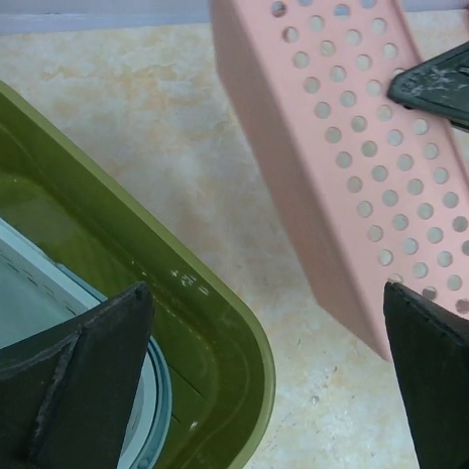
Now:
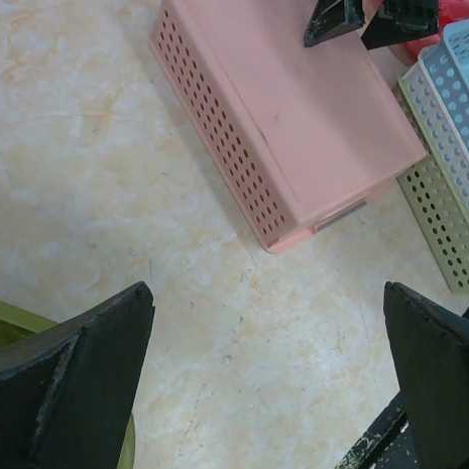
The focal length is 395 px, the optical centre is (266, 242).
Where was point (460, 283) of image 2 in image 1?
out of view
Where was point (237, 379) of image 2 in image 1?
[318, 421]
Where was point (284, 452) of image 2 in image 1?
out of view
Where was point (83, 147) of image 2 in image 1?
[254, 191]
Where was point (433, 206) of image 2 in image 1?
out of view
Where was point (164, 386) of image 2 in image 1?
hidden
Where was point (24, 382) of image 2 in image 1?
on the gripper
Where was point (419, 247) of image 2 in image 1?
out of view
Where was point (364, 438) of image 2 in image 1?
out of view
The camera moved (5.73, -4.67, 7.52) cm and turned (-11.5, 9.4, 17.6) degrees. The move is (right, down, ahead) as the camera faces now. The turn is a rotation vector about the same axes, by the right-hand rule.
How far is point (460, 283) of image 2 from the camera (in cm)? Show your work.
Match in image 1: out of view, so can't triangulate
Depth by eye ≈ 49.6 cm
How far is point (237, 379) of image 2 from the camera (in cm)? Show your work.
Match in image 1: (318, 421)
Lens distortion: small
Without the rotation = (318, 421) rotated by (11.5, -9.4, -17.6) degrees = (289, 319)
Disparity in y = 319 − 379 = -60 px
Pixels from centre = 319 − 242 = 77 px
Depth = (focal length × move down − pixels from centre × move ahead) / disparity = (395 × (-4.67) − 77 × 7.52) / (-60) = (-1844.65 − 579.04) / (-60) = -2423.69 / (-60) = 40.4 cm
